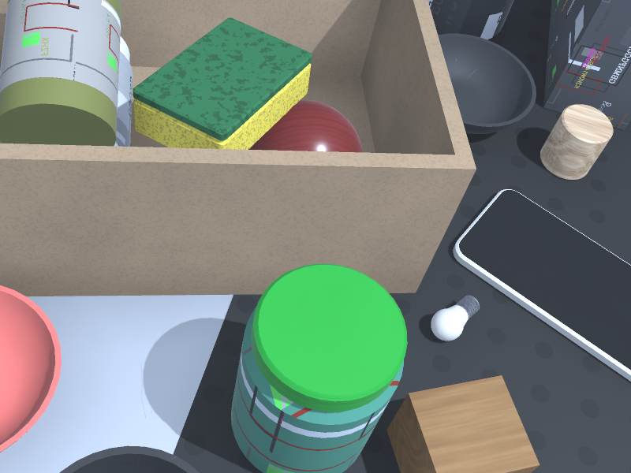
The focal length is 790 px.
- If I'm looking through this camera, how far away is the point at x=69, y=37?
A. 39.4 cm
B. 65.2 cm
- A
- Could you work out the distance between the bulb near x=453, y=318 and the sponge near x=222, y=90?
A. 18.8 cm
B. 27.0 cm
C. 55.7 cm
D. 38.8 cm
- A
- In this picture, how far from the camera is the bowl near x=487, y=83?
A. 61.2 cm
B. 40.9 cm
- A
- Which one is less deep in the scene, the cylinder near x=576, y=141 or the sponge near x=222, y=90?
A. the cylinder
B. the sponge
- B
